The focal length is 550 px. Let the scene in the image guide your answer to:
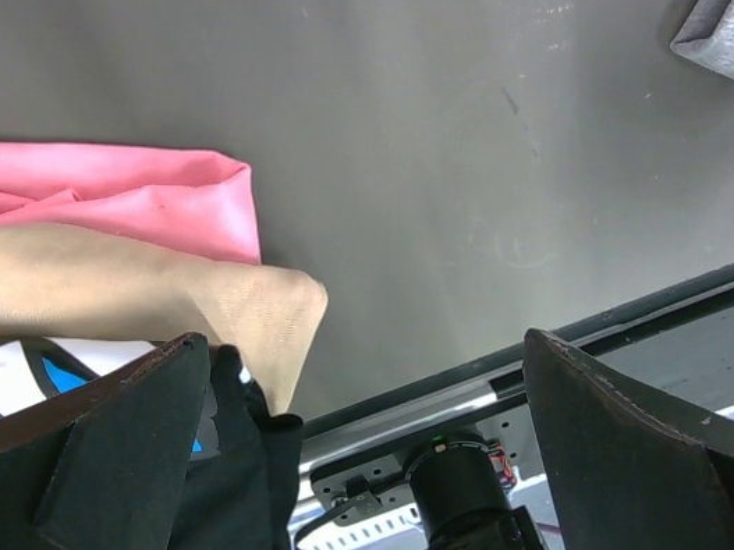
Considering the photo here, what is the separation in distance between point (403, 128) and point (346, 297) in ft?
0.339

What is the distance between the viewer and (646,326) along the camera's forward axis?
0.390 meters

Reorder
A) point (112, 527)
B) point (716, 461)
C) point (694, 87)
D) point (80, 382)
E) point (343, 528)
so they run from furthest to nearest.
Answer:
1. point (343, 528)
2. point (694, 87)
3. point (80, 382)
4. point (112, 527)
5. point (716, 461)

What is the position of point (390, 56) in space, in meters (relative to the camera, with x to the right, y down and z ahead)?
(0.011, -0.098, 0.244)

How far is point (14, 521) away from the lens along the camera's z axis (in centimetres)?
6.8

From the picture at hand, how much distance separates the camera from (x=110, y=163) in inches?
9.45

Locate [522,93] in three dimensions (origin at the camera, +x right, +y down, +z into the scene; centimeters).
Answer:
(7.7, -8.9, 26.7)

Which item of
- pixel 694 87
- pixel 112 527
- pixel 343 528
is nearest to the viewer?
pixel 112 527

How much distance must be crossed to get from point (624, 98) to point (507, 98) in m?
0.065

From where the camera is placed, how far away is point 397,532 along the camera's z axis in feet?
1.520

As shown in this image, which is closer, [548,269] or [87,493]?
[87,493]

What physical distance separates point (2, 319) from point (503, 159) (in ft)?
0.794

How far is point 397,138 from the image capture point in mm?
268

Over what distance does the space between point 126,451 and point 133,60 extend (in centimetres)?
18.2

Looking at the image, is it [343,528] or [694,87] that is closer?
[694,87]

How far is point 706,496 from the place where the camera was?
6.8 cm

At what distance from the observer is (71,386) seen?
0.206m

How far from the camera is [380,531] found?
1.496 ft

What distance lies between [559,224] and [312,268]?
0.478 ft

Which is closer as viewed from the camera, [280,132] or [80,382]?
[80,382]

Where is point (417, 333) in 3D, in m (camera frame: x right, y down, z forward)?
(0.032, 0.037, 0.345)

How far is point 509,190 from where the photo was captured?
29.7 centimetres

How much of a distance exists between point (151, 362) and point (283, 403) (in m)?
0.187
